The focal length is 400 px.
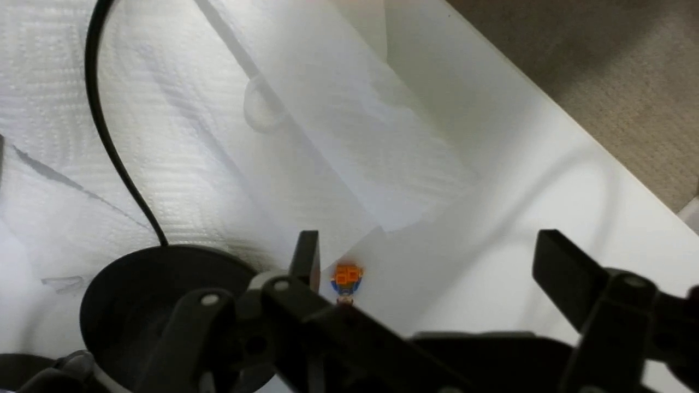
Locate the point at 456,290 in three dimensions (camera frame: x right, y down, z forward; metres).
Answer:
(0.080, 0.070, 0.306)

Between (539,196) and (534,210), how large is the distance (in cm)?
1.1

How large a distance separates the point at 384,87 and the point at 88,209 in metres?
0.208

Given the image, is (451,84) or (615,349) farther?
(451,84)

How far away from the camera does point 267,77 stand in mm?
221

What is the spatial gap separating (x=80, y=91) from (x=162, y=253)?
0.352 feet

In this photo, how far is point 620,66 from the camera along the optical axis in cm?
101.5

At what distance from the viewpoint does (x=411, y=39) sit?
0.241 meters

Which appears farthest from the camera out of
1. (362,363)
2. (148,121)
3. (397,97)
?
(148,121)

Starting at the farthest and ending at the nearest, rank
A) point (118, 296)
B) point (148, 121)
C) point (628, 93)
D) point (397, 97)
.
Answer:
point (628, 93) > point (118, 296) > point (148, 121) > point (397, 97)

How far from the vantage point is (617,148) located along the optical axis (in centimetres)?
108.9

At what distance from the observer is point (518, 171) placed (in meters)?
0.273

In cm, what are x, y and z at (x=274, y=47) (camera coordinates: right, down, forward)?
(-4.1, -8.1, 21.5)

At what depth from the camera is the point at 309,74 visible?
21.6 centimetres

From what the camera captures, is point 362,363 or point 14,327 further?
point 14,327

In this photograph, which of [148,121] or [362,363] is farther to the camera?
[148,121]

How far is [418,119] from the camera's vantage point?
8.42 inches

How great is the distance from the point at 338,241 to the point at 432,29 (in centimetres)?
14.4

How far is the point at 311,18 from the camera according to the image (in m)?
0.208

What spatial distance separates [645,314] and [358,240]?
0.203 meters

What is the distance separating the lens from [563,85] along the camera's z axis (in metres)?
1.025

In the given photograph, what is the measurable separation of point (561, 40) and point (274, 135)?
99.8 cm

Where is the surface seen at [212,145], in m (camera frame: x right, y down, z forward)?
(-0.086, -0.033, 0.249)
